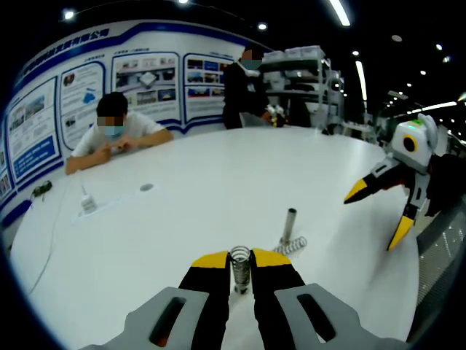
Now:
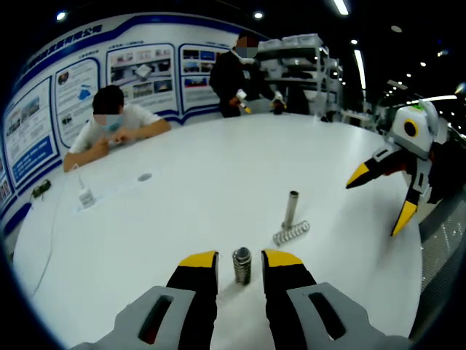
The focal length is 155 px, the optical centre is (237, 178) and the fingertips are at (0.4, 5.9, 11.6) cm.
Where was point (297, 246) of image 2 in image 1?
[294, 260]
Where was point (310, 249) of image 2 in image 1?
[307, 263]
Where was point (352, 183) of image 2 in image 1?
[350, 198]
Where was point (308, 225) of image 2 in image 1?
[305, 241]
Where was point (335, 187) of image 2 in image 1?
[333, 202]
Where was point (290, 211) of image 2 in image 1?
[288, 227]
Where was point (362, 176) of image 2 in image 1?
[360, 192]
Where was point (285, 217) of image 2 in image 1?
[284, 233]
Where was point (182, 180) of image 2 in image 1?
[183, 192]
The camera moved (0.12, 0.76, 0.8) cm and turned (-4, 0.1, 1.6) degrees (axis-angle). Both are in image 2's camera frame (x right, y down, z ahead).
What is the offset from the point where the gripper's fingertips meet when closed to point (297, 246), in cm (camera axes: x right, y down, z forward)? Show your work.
Match in image 1: (294, 260)
Lens distortion: too large to triangulate
Depth ~ 17.3 cm
Right of the camera ~ 7.7 cm
Down from the camera ~ 8.6 cm
Offset = (right, down, depth) - fingertips = (7.7, 8.6, 17.3) - (0.4, 5.9, 11.6) = (7.3, 2.7, 5.7) cm
Between the fingers? no
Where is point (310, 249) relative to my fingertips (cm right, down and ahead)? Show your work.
Match in image 1: (307, 263)
Lens distortion: too large to triangulate
Depth ~ 16.6 cm
Right of the camera ~ 9.3 cm
Down from the camera ~ 8.9 cm
Offset = (right, down, depth) - fingertips = (9.3, 8.9, 16.6) - (0.4, 5.9, 11.6) = (8.9, 3.0, 5.0) cm
Between the fingers? no
